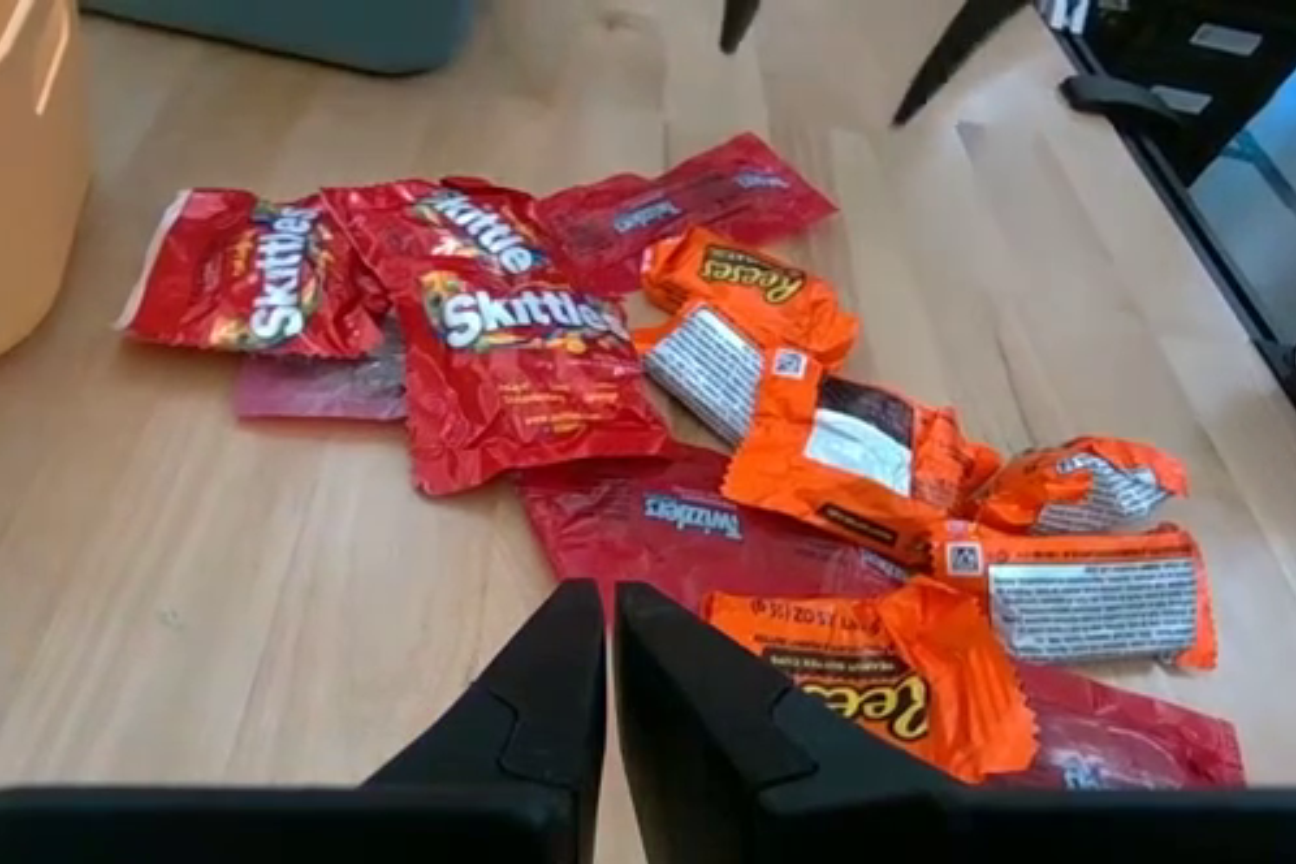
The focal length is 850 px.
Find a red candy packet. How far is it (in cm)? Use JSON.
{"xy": [256, 284], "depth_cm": 23.8}
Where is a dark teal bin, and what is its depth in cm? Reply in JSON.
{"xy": [394, 37], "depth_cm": 32.5}
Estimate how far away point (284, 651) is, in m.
0.187
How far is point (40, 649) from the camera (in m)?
0.179
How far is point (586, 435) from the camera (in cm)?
22.0
